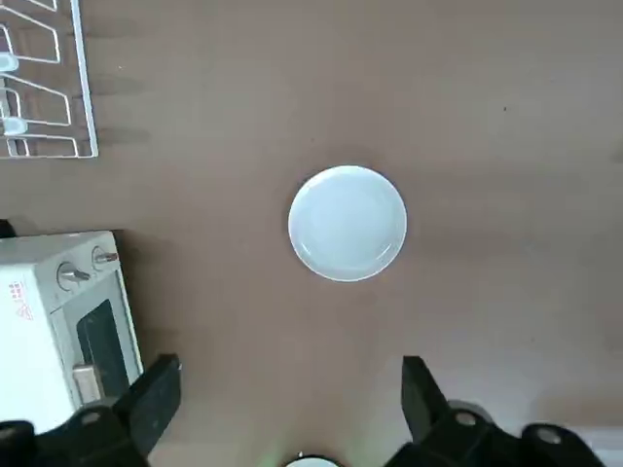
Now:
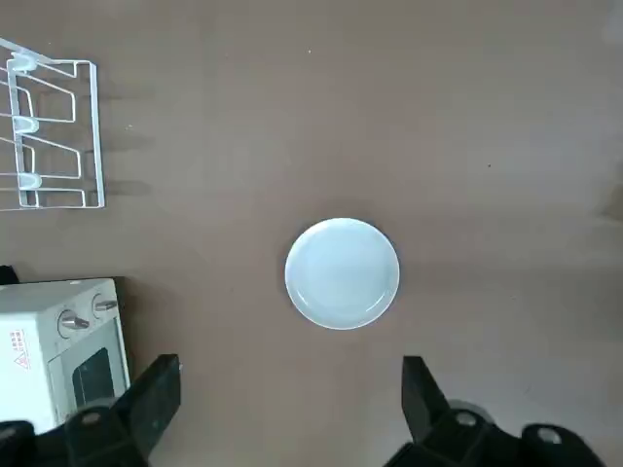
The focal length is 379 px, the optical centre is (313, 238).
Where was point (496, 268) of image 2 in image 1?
[508, 217]
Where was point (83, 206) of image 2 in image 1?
[75, 156]
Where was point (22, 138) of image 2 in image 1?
[5, 80]
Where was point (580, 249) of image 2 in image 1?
[597, 198]
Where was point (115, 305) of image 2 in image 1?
[115, 257]
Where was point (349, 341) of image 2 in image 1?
[355, 292]
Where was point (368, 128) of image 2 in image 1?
[376, 67]
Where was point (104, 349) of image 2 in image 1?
[107, 301]
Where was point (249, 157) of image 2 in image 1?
[249, 100]
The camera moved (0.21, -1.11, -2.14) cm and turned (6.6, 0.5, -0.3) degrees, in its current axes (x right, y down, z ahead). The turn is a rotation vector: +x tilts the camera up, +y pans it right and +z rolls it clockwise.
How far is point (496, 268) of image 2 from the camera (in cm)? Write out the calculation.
Same point in image 1: (508, 217)
Lens distortion: small
With the camera's turn undone = (508, 217) rotated by (-6.6, -0.5, 0.3) degrees = (504, 262)
Shift in x = 504 − 496 = 8 px, too small to triangulate
Depth by eye ≈ 62.1 cm
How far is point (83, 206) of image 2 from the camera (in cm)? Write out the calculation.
Same point in image 1: (75, 156)
Lens distortion: small
With the camera's turn undone = (75, 156) rotated by (-6.6, -0.5, 0.3) degrees = (75, 199)
Shift in x = 75 − 83 = -8 px, too small to triangulate
Depth by eye ≈ 62.0 cm
